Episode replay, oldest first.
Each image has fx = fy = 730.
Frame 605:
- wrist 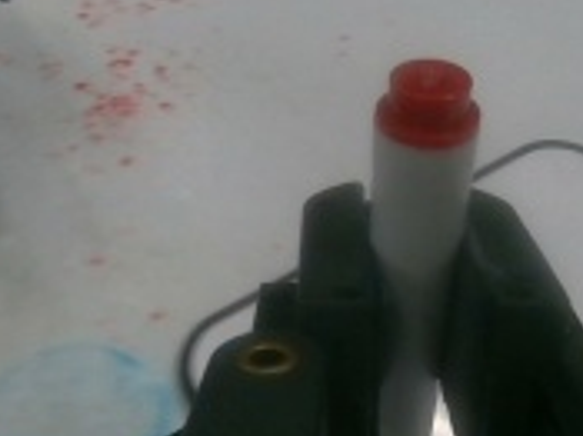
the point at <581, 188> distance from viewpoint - 0.231 m
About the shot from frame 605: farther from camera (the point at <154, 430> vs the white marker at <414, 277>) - the point at <154, 430>
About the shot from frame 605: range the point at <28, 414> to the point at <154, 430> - 0.032 m
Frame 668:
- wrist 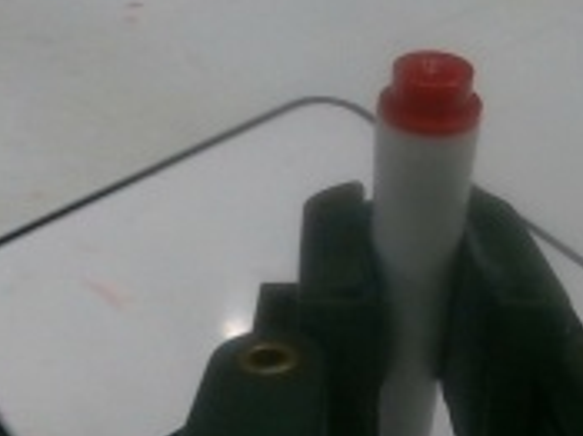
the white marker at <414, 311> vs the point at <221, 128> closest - the white marker at <414, 311>
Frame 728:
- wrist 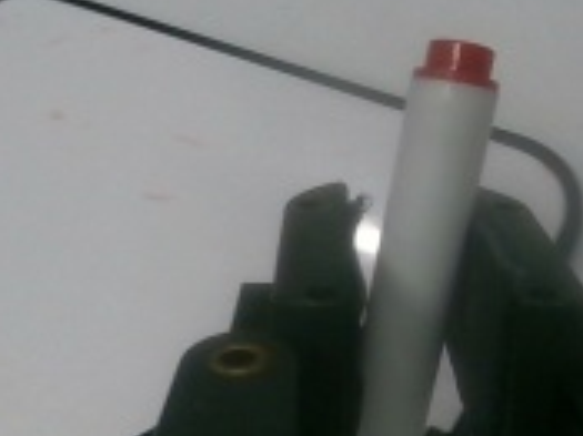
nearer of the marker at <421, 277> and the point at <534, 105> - the marker at <421, 277>
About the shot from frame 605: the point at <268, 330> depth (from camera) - 0.080 m
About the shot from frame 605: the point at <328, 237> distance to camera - 0.092 m
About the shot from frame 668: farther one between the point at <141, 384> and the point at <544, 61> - the point at <544, 61>
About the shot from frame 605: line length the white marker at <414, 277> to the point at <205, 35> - 0.240 m
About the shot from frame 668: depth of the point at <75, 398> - 0.176 m
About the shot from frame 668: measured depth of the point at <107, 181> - 0.235 m
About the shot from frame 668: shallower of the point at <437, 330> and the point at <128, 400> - the point at <437, 330>
